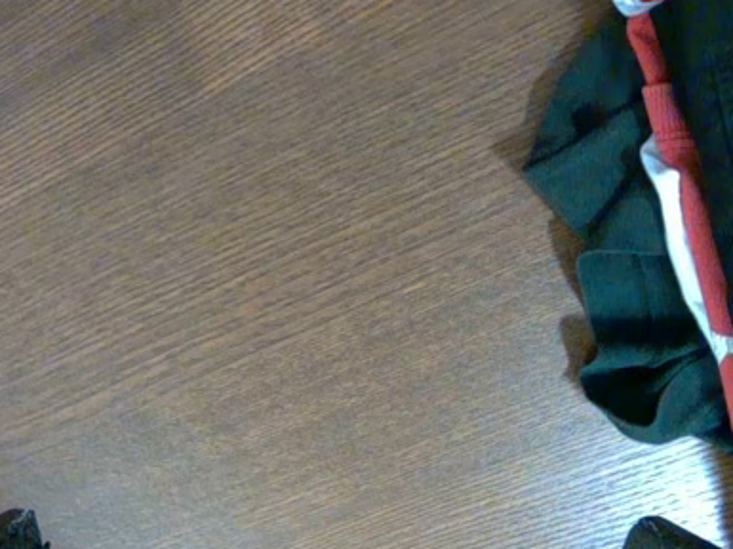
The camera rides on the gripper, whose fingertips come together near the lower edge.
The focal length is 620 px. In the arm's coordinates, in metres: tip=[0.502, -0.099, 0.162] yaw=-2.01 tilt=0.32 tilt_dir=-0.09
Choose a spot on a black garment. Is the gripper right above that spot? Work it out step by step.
Black garment: pixel (652, 382)
Going straight down, the gripper lands at: (379, 352)
Offset right in the picture ~ 0.106 m
Offset up in the picture ~ -0.007 m
Picture right, in the arm's axes = (cos(yaw), sin(yaw)) = (cos(-2.01), sin(-2.01)) = (-0.425, -0.905)
Picture up, in the arm's axes = (-sin(yaw), cos(yaw)) = (0.905, -0.425)
Move = offset right * picture right + offset up * picture up = 0.106 * (-0.425, -0.905) + (-0.007) * (0.905, -0.425) = (-0.051, -0.093) m
New position = tip + move = (0.502, -0.099) + (-0.051, -0.093) = (0.451, -0.192) m
Length of the move = sqrt((-0.051)**2 + (-0.093)**2) = 0.106 m
Lined up (within 0.02 m)? 0.106 >= 0.02, so no
